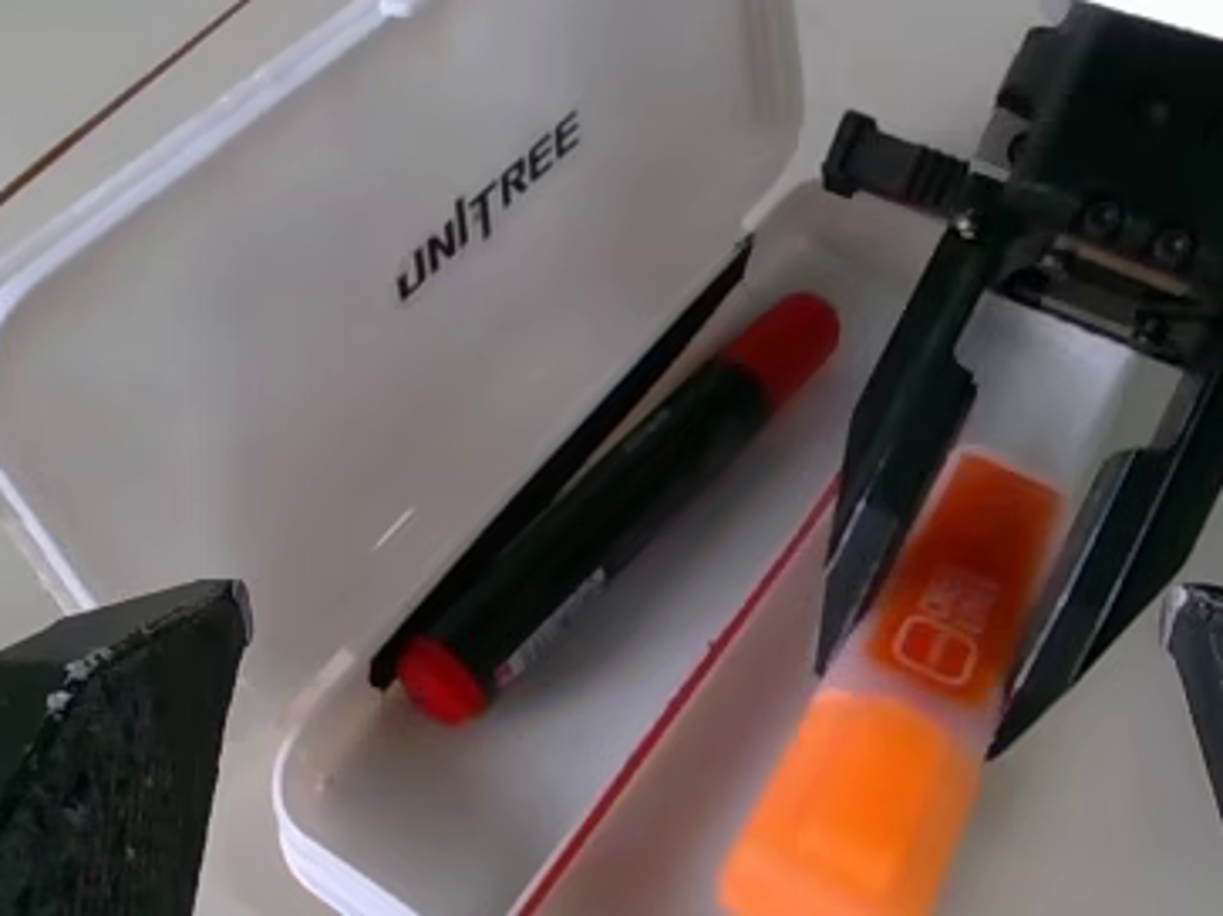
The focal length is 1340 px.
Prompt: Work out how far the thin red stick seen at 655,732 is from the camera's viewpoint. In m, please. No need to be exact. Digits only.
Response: 0.23

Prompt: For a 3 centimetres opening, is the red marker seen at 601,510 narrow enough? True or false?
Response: true

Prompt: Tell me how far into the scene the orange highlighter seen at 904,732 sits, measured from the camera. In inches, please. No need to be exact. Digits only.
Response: 7

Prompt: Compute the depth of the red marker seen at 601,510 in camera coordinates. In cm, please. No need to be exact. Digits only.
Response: 25

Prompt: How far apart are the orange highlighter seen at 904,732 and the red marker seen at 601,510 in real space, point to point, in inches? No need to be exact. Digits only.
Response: 3

